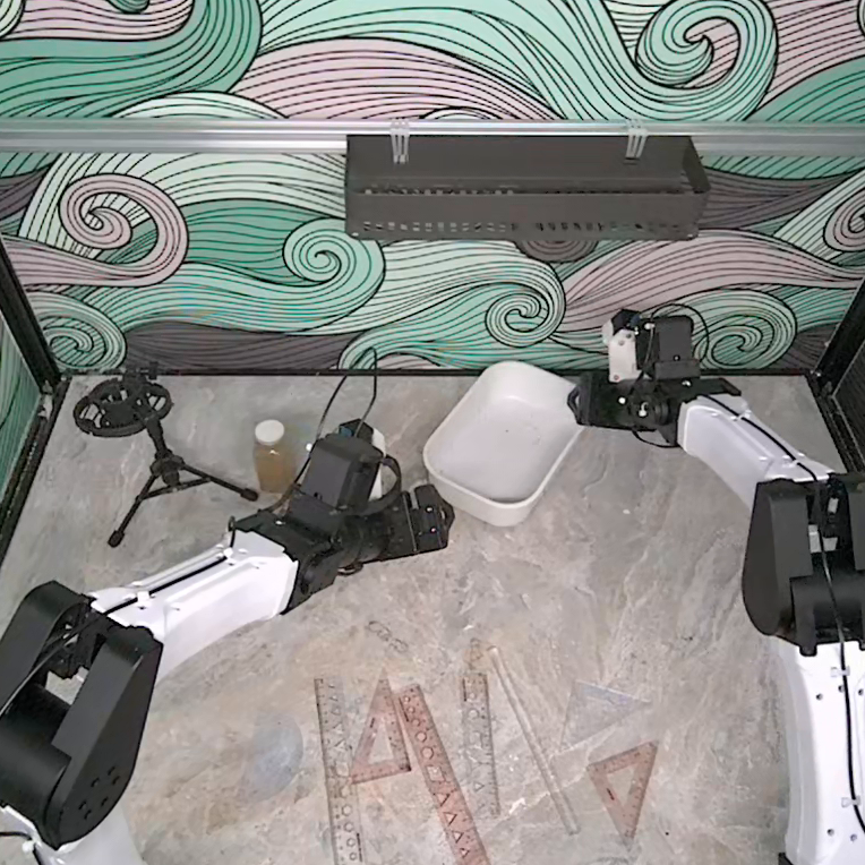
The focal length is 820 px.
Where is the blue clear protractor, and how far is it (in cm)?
(276, 746), 88.3 cm
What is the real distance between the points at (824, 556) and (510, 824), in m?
0.41
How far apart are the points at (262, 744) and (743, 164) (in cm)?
89.2
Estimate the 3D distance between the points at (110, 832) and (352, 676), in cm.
39.7
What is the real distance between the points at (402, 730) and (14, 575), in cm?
52.2
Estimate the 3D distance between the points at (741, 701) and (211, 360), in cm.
86.0
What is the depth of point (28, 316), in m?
1.18
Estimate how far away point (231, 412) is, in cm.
119.2
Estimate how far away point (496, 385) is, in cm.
116.5
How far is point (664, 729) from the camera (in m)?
0.89
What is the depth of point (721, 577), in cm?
101.6
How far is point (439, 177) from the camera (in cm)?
97.4
